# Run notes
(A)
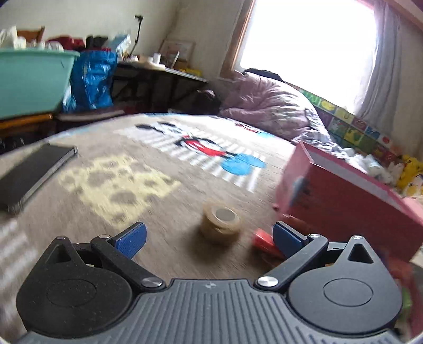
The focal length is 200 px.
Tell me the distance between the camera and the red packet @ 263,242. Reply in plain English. Looks like 19.4 cm.
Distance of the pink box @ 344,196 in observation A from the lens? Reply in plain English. Close to 20.1 cm.
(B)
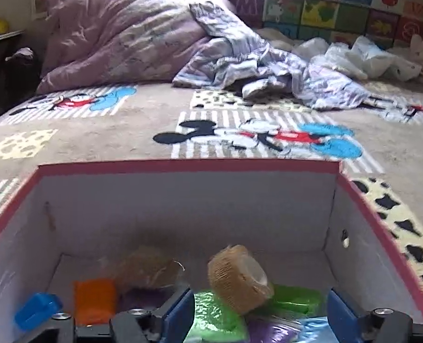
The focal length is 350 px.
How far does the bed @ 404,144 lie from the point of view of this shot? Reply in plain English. It's about 62.4 cm away.
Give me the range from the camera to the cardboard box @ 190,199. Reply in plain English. I'd say 30.6 cm.
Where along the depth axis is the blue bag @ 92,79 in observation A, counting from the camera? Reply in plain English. The depth is 81.9 cm.
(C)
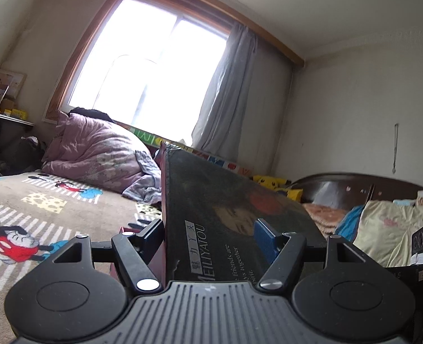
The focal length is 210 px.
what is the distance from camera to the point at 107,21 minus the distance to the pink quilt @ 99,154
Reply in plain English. The point at 107,21 is farther by 34.8 cm.
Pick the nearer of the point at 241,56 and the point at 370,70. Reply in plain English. That's the point at 370,70.
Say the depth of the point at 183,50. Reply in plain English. The camera is 173.8 cm from the point at 183,50.
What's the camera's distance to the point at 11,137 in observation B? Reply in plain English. Approximately 67.0 cm.
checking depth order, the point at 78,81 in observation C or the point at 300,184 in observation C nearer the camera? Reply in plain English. Pretty sure it's the point at 78,81 in observation C.
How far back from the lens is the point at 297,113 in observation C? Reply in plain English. Close to 207.3 cm.
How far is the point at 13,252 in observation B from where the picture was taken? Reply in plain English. I'd say 23.5 cm.
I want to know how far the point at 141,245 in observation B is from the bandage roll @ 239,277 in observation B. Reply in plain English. I get 12.7 cm.
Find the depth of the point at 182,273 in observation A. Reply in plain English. 15.5 cm, roughly.
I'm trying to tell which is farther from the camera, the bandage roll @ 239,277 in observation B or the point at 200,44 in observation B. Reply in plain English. The point at 200,44 in observation B is the more distant one.
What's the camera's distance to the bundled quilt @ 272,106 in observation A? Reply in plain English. About 117.2 cm.
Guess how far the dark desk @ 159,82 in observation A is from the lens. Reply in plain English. 188.6 cm, roughly.
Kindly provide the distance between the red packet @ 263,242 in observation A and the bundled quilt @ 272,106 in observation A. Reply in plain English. Around 116.3 cm.
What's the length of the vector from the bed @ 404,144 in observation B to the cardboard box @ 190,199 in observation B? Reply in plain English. approx 52.2 cm
